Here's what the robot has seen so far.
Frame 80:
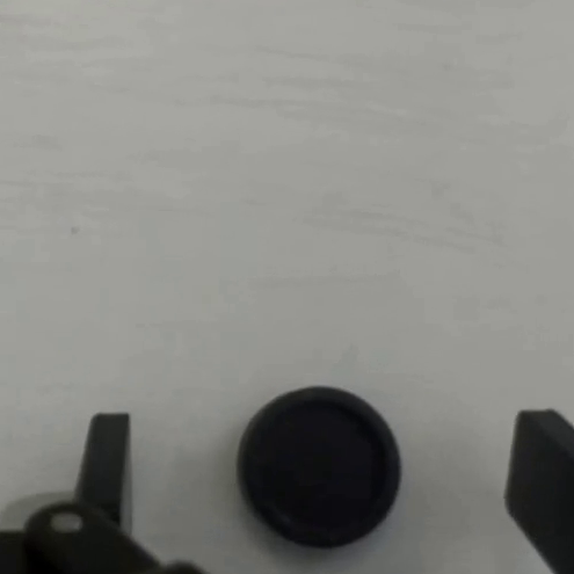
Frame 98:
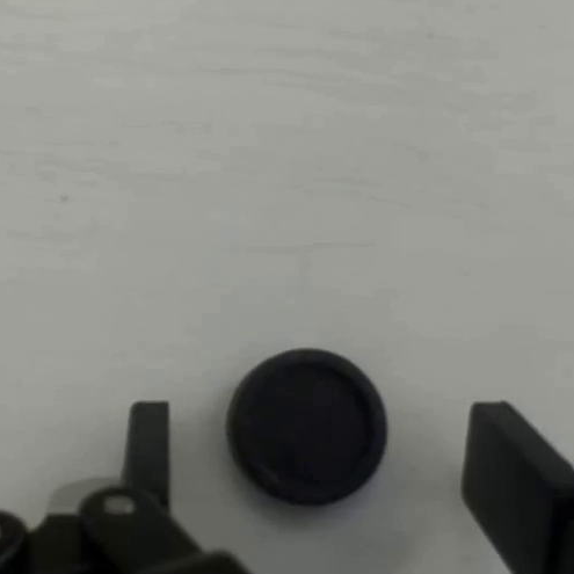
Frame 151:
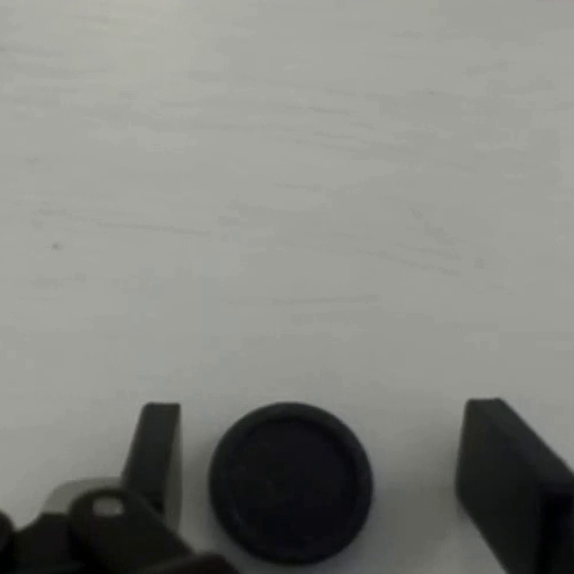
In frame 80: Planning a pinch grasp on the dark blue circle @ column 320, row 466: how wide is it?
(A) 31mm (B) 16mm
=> (A) 31mm
